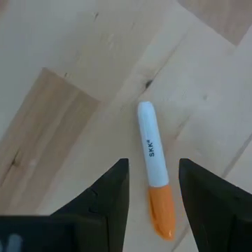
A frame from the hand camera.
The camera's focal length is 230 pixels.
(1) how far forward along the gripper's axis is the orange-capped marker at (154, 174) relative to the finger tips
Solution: 0.023 metres.
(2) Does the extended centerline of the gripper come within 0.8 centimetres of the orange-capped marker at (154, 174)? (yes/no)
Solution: No.
